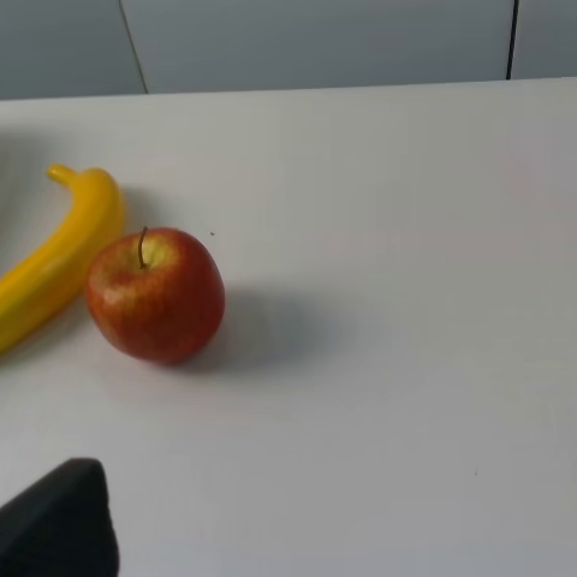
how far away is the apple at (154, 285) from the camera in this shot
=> 41.8 centimeters.
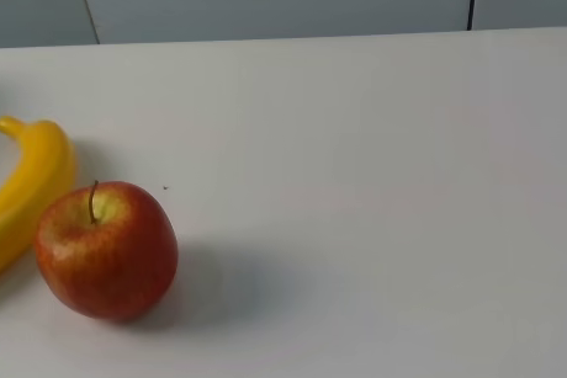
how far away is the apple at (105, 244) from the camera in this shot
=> 41.7 centimeters.
